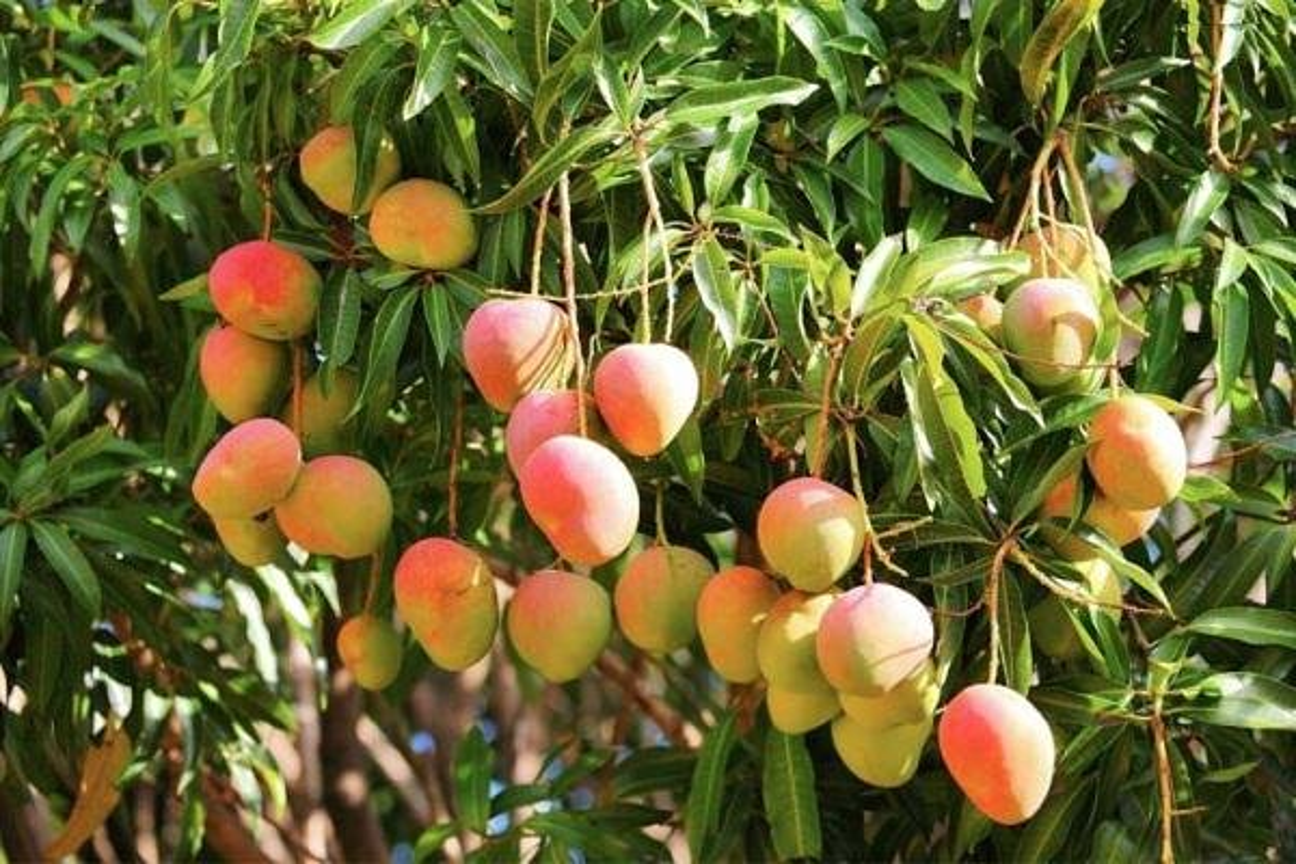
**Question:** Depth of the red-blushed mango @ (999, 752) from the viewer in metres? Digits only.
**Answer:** 2.33

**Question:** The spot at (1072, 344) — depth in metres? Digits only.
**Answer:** 2.53

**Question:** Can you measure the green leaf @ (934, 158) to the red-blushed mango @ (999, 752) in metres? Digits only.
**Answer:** 0.63

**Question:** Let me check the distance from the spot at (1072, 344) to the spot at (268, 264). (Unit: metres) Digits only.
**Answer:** 0.62

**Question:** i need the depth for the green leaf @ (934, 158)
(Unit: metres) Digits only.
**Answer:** 2.78

